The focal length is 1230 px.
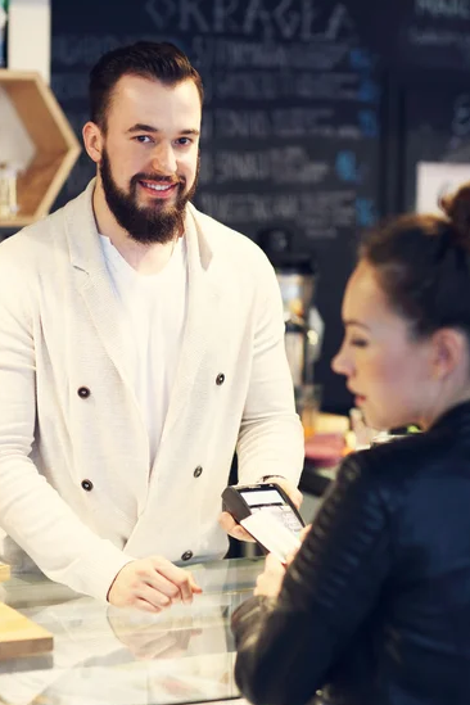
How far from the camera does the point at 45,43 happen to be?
12.2ft

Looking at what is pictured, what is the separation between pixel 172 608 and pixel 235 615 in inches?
18.5

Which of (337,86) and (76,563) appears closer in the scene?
(76,563)

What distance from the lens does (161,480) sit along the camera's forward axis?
7.40 feet

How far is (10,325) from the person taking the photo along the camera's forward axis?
7.22 feet

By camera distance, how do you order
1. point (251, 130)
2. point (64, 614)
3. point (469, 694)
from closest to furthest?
point (469, 694) < point (64, 614) < point (251, 130)

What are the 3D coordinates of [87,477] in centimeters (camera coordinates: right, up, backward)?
(-27, -23, -224)

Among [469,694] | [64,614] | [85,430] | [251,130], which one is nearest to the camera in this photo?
[469,694]

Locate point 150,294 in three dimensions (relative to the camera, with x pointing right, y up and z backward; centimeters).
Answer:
(-16, 11, -234)

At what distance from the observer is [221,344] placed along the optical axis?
2.33 meters

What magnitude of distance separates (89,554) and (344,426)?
222 centimetres

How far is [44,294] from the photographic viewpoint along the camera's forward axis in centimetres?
225

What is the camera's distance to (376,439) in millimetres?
2108

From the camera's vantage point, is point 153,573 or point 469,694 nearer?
point 469,694

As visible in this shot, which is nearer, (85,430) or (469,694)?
(469,694)

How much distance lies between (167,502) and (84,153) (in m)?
2.57

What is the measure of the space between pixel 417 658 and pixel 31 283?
1284 millimetres

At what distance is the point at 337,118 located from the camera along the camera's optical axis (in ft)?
16.5

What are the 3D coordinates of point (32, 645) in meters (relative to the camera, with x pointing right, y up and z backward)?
(-0.27, -0.39, -1.65)

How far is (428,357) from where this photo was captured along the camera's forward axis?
3.91ft

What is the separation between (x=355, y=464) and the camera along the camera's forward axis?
118 cm

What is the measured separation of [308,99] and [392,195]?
0.53 meters

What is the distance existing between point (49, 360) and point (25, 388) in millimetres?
70
